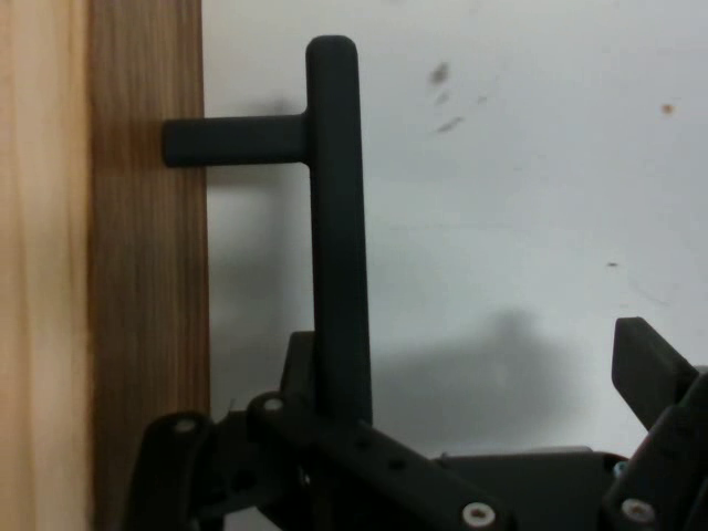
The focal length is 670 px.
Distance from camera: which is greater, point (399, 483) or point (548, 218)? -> Point (548, 218) is deeper.
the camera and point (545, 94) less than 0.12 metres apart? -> no
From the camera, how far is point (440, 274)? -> Around 0.244 metres.
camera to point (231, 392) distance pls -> Estimated at 0.242 metres.
